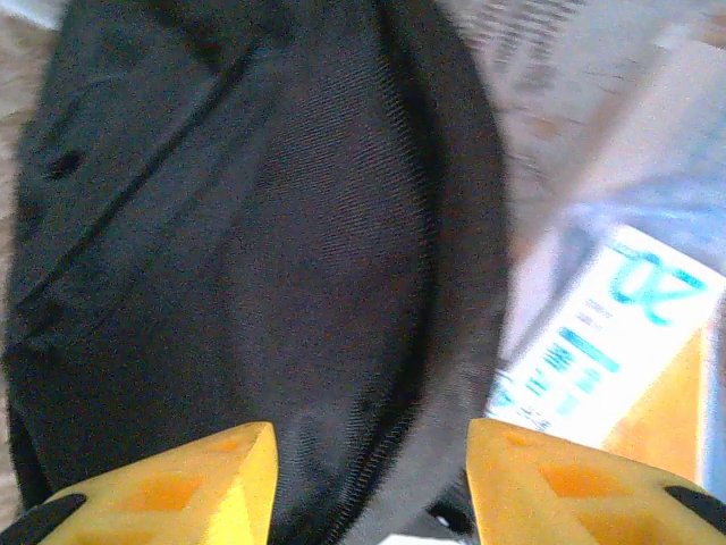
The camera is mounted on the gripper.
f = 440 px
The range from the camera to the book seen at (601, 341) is 20.6 centimetres.
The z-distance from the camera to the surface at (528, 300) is 23.2 centimetres.
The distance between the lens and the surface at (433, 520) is 24.7 centimetres.
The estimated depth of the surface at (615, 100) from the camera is 21.9 centimetres.
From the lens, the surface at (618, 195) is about 21.5 centimetres away.
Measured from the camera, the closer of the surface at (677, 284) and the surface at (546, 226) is the surface at (677, 284).
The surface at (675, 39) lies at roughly 20.7 centimetres from the camera.
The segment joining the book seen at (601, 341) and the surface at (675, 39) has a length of 14.7 centimetres.
